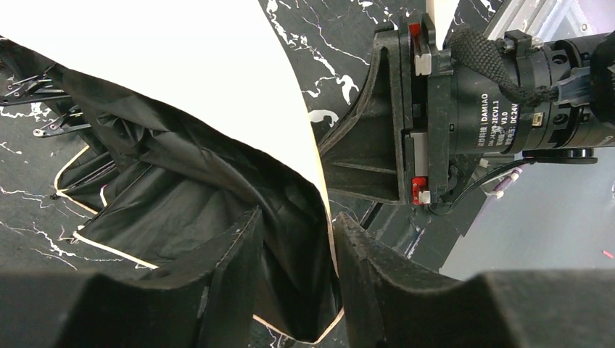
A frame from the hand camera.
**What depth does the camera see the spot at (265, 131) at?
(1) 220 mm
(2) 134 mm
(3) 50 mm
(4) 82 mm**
2

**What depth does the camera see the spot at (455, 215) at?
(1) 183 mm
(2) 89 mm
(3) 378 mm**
3

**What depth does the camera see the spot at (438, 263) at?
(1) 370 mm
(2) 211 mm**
1

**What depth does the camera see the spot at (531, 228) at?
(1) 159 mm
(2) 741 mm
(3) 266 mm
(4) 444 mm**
4

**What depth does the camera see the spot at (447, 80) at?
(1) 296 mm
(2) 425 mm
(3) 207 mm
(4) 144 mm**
4

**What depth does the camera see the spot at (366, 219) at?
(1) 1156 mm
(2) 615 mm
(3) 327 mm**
3

